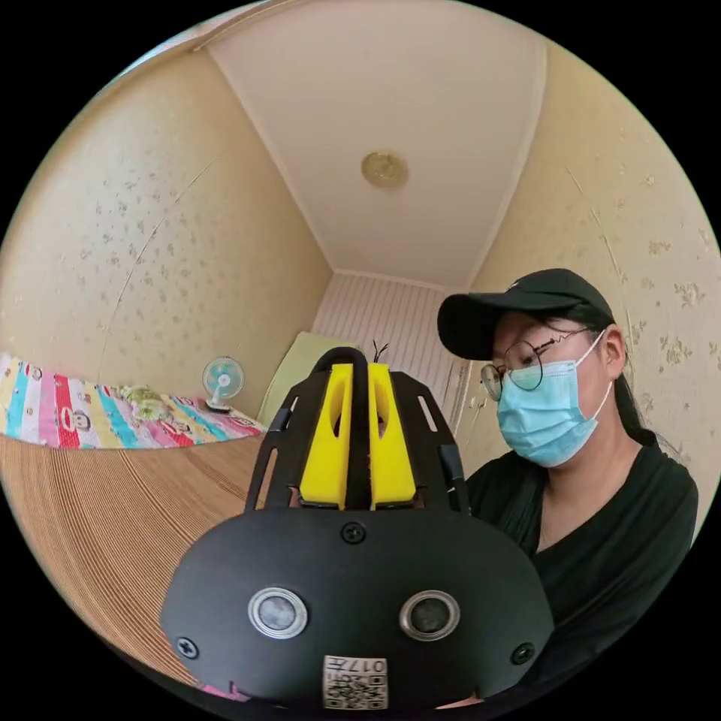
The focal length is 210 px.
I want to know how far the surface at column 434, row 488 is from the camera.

6.2 centimeters

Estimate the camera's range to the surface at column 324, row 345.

249.1 centimeters

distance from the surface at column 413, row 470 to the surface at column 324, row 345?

249.4 centimeters

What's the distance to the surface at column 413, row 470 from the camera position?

6.8 centimeters

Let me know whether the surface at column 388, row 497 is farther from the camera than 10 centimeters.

no

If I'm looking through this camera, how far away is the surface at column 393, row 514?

5.0 centimeters

